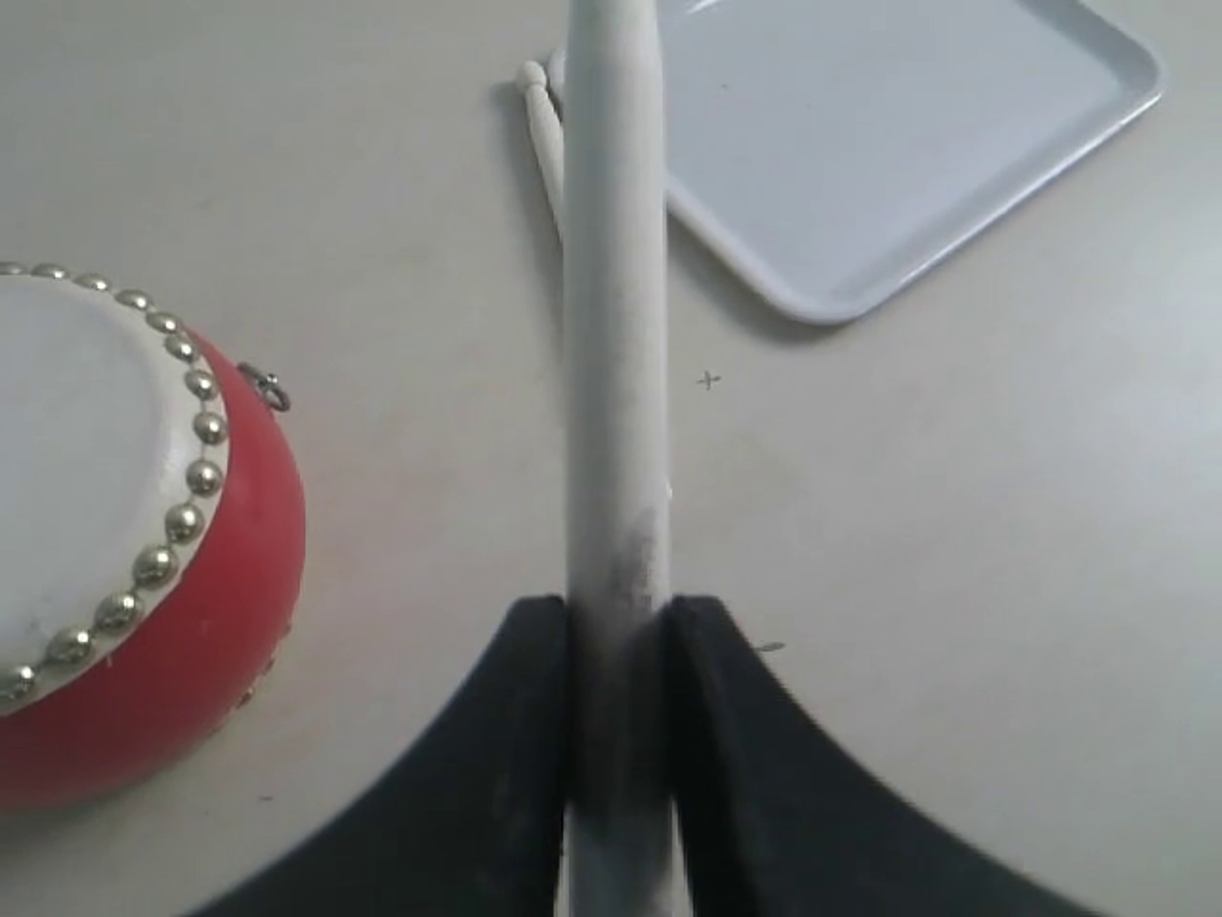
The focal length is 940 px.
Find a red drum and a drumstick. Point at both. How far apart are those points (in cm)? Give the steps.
Red drum: at (155, 507), depth ≈ 22.2 cm
Drumstick: at (613, 220), depth ≈ 11.9 cm
Difference in the image plane ≈ 11.6 cm
Depth difference = 22.2 - 11.9 = 10.3 cm
Total distance = √(difference in the image plane² + depth difference²) = √(11.6² + 10.3²) = 15.5 cm
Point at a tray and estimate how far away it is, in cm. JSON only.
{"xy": [850, 138], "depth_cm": 44.0}
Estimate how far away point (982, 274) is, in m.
0.41
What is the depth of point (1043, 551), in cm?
34.5
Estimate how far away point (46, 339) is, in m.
0.24
